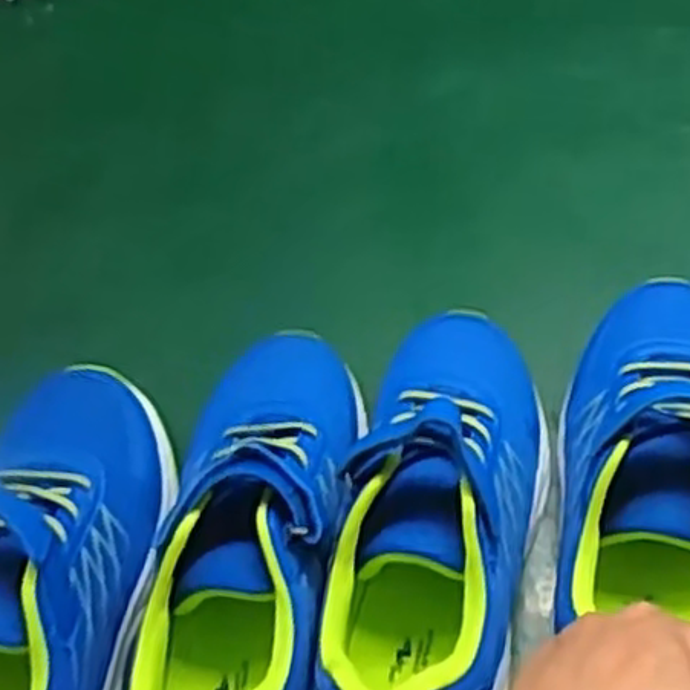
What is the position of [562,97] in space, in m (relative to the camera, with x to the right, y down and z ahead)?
(0.155, -0.177, 0.692)

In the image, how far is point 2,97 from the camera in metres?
1.019

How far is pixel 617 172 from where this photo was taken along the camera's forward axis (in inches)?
25.64

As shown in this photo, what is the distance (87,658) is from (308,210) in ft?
1.079

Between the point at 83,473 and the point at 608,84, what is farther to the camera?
the point at 608,84

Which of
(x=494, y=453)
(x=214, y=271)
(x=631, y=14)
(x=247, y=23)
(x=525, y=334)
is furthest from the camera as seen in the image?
(x=247, y=23)

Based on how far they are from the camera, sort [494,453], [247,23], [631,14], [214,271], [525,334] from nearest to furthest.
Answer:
[494,453], [525,334], [214,271], [631,14], [247,23]

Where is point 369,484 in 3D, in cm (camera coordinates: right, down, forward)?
(1.1, 6.0, 43.5)

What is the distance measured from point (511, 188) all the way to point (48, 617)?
0.388 m

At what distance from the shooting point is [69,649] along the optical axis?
0.440 m

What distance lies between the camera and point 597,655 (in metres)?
0.315

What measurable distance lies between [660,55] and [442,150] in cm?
18.0

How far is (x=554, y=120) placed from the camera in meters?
0.681

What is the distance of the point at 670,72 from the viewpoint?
69.0cm

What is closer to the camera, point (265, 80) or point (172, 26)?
point (265, 80)

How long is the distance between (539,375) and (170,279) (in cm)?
24.9

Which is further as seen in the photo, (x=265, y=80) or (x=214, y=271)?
(x=265, y=80)

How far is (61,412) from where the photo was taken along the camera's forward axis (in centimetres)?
52.4

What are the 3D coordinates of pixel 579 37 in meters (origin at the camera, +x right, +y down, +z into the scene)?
(0.176, -0.232, 0.729)

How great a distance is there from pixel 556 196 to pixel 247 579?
1.109 ft

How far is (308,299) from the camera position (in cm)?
63.0

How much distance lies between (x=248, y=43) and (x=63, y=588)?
1.758 ft

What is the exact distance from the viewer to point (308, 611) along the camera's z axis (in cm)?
42.8
